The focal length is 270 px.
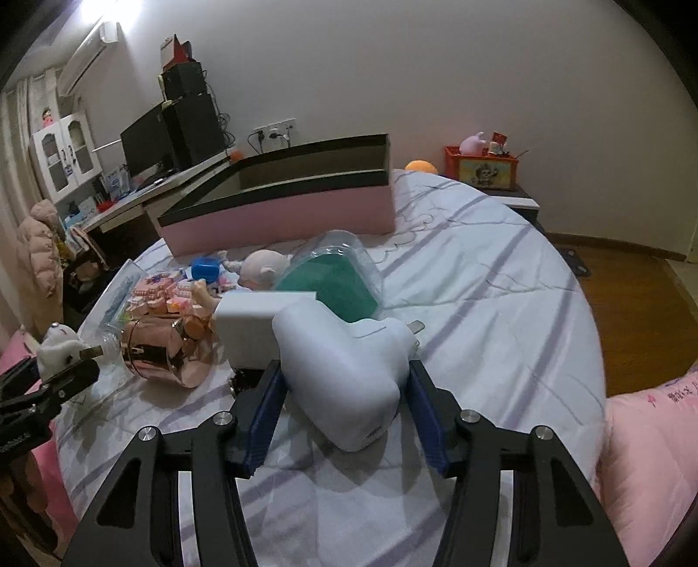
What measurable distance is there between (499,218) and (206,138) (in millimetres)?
1402

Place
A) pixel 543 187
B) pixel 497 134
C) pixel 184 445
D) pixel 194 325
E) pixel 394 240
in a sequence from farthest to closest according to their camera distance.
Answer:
pixel 543 187 > pixel 497 134 > pixel 394 240 > pixel 194 325 > pixel 184 445

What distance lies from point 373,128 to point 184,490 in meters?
1.420

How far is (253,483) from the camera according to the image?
0.319 feet

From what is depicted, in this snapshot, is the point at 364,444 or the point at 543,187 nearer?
the point at 364,444

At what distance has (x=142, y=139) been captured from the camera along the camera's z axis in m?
1.084

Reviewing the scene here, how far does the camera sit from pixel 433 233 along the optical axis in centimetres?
22.3

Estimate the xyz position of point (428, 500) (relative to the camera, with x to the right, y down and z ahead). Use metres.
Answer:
(0.034, 0.080, 0.081)

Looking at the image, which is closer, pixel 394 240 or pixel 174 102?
pixel 394 240

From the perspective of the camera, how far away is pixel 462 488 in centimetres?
4.8

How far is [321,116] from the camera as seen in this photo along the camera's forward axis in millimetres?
1123

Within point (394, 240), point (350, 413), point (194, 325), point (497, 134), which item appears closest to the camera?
point (350, 413)

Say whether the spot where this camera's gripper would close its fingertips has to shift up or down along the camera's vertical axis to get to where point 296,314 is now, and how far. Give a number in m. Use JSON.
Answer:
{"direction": "up", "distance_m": 0.031}

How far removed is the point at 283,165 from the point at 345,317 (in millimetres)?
379

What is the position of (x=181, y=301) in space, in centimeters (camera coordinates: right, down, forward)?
(-11.4, 0.2, 16.5)

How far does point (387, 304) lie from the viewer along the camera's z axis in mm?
170

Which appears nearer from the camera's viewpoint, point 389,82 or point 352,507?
point 352,507

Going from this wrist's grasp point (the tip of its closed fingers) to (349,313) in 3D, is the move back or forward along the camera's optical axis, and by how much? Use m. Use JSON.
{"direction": "forward", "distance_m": 0.020}

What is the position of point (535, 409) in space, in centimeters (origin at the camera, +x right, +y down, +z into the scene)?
(9.2, 5.3, 9.7)

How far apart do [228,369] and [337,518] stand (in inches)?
4.26

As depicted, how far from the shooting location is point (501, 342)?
0.426 feet

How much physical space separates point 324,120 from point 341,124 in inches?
3.56

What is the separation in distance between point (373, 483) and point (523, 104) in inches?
61.67

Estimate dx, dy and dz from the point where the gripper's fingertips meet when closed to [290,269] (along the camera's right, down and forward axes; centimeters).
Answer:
(-3.1, -5.3, 2.0)

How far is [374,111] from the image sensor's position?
1070 millimetres

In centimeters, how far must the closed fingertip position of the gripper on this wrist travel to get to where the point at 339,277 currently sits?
4.9

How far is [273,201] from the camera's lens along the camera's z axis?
23.4 cm
